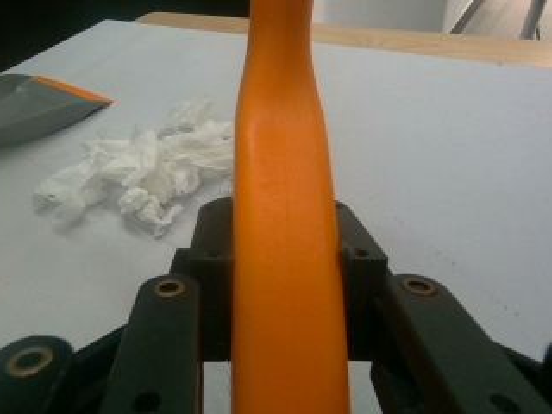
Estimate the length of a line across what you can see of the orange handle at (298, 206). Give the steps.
Actual size ≈ 2.1 cm
Edge pixels: (235, 208), (334, 205)
Apparent size = sqrt((334 - 235)^2 + (208 - 205)^2) = 99 px
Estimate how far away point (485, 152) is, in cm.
25.2
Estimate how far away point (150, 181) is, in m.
0.254
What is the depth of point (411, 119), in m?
0.293
